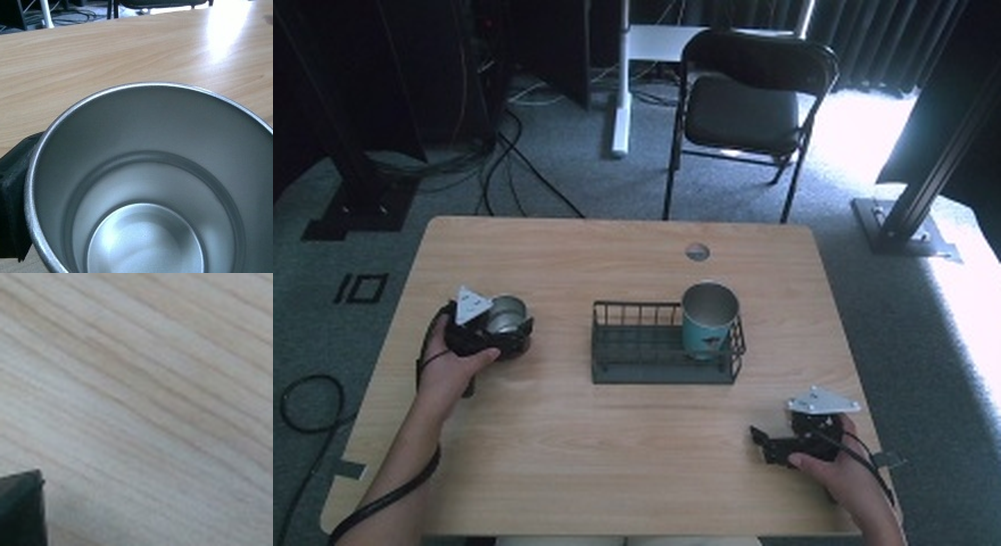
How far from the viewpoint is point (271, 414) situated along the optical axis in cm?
11.6

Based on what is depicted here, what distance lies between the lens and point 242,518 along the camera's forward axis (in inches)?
4.10

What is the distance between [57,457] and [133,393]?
0.068 ft

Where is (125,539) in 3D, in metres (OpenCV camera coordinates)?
(-0.002, 0.024, 0.105)

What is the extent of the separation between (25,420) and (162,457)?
3.0 centimetres

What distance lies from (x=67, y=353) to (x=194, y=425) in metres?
0.034

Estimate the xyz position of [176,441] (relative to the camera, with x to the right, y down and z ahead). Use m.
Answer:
(0.008, 0.006, 0.115)

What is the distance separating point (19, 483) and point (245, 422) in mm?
49

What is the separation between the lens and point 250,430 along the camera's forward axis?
0.375 ft

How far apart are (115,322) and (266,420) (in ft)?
0.139

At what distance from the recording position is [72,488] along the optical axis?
113mm

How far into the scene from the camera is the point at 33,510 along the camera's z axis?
0.086 metres

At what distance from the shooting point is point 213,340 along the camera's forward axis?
12.9 cm

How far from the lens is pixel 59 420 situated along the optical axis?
0.401 feet

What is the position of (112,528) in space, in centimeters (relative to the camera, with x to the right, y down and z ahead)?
(-0.4, 2.2, 10.7)

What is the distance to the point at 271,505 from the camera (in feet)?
0.344

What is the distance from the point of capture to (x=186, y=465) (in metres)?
0.112
